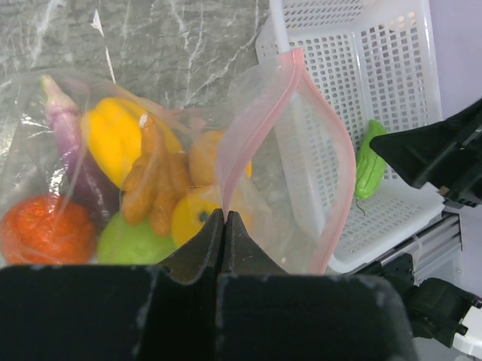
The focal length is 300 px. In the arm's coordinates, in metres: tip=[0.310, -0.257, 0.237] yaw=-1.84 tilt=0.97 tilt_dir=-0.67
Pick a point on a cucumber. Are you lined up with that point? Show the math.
Cucumber: at (370, 165)
Spot straight below the gripper: (171, 201)
Gap right in the picture ≈ 0.331 m
Gap up in the picture ≈ 0.041 m
Picture right, in the arm's axes = (cos(yaw), sin(yaw)) = (cos(-1.84), sin(-1.84)) = (-0.266, -0.964)
Picture up, in the arm's axes = (-sin(yaw), cos(yaw)) = (0.964, -0.266)
Move = gap right · picture right + gap up · picture up = 0.331 · (-0.266, -0.964) + 0.041 · (0.964, -0.266) = (-0.049, -0.330) m
Target = tip + move = (0.310, -0.257) + (-0.049, -0.330) = (0.261, -0.587) m
Distance to move = √((-0.049)² + (-0.330)²) = 0.334 m
Lined up (within 0.02 m)? 0.334 ≥ 0.02, so no
